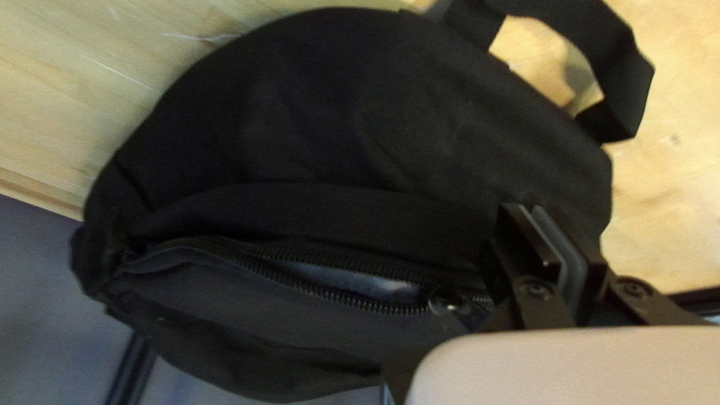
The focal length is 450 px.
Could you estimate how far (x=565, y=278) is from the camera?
12.3 cm

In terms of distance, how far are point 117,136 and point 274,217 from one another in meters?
0.211

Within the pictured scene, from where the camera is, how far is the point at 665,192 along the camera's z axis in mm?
309

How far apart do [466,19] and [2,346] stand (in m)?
0.672

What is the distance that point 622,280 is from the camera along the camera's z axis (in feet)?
0.392

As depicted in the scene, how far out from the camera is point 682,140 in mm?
263

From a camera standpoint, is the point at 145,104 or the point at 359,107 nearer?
the point at 359,107

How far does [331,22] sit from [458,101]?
0.068 m

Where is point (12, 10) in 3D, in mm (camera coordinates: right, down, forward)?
(-190, -105, 244)

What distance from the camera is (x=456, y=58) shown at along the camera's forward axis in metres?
0.199

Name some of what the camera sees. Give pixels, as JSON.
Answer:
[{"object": "dark metal zip slider", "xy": [443, 300]}, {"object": "soft black fabric backpack", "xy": [334, 108]}, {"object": "black toothed zip", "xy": [334, 296]}]

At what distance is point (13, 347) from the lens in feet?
1.860

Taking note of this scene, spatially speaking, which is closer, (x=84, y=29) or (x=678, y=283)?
(x=84, y=29)

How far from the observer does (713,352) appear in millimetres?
77

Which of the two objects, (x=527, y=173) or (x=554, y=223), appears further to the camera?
(x=527, y=173)

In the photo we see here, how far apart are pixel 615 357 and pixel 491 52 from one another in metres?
0.183

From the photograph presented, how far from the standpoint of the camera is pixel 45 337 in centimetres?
58.9

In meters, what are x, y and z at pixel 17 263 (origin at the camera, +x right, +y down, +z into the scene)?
(-0.459, 0.081, 0.595)
